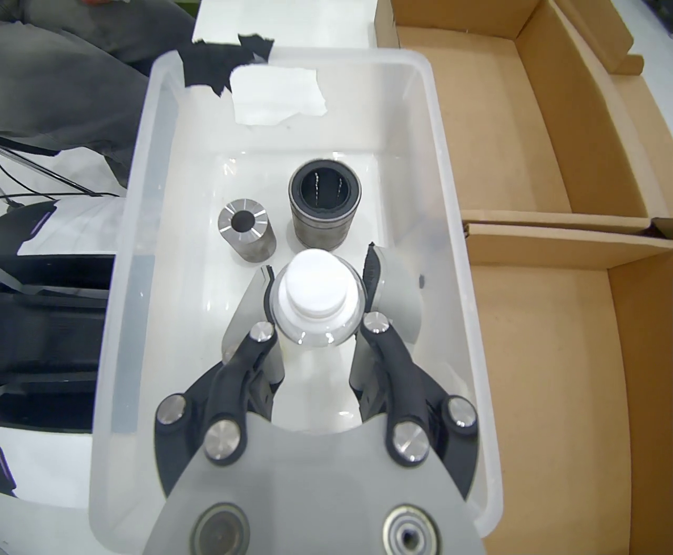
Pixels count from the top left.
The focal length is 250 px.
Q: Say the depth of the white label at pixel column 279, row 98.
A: 20.4cm
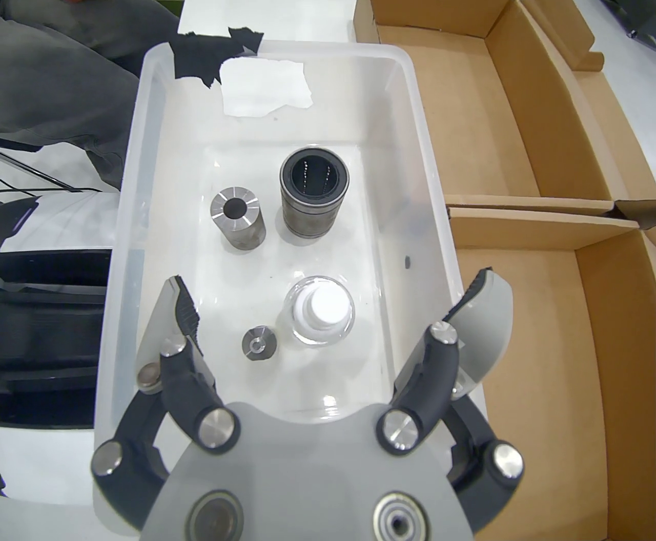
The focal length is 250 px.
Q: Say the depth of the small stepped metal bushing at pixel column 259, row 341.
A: 16.7cm
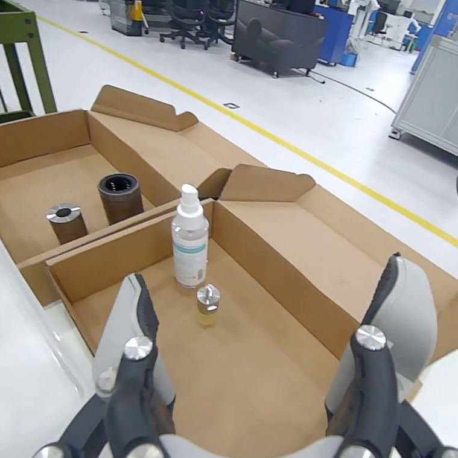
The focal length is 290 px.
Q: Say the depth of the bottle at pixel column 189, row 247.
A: 31.8cm
